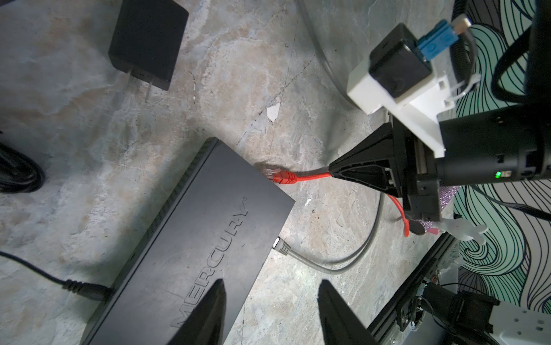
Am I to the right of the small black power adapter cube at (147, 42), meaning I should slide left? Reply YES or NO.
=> YES.
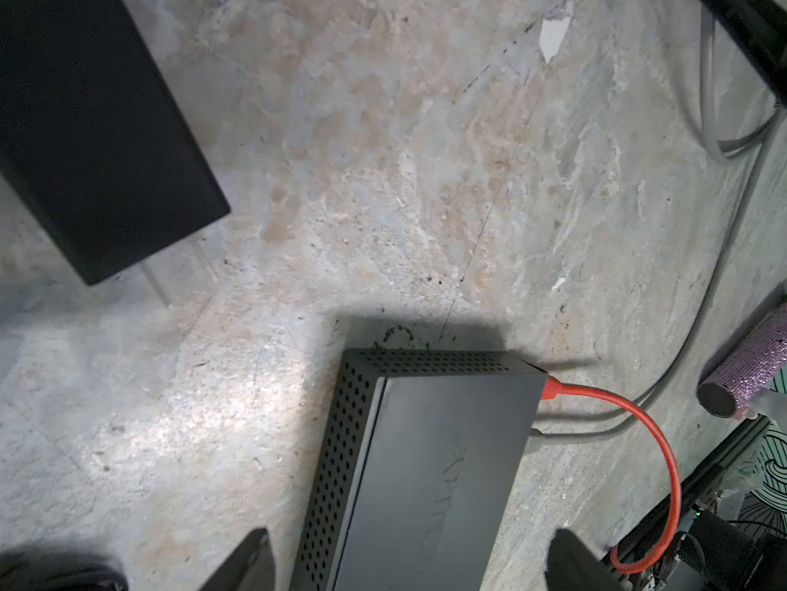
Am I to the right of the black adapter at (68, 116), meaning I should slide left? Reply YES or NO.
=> YES.
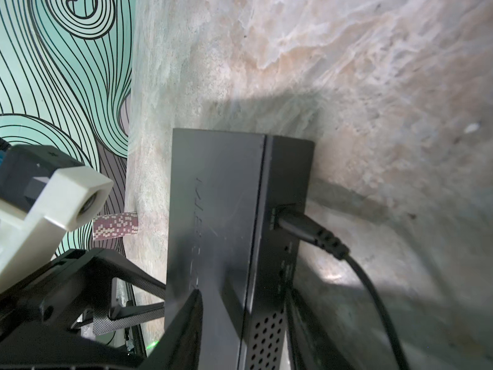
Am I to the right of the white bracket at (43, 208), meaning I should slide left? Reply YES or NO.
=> YES.
